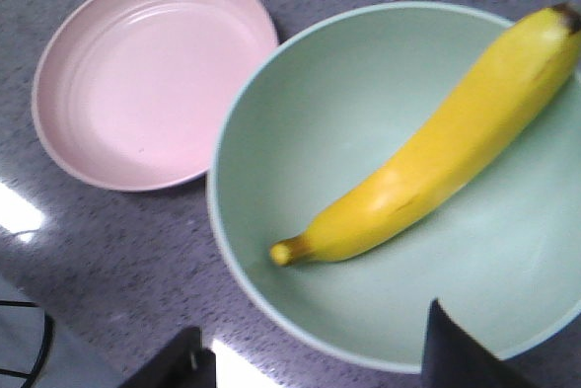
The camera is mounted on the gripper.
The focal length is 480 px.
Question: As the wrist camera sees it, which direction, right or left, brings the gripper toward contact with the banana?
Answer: right

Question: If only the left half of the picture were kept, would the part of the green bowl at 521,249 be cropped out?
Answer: yes

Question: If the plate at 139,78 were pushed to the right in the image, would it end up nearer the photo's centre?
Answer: yes

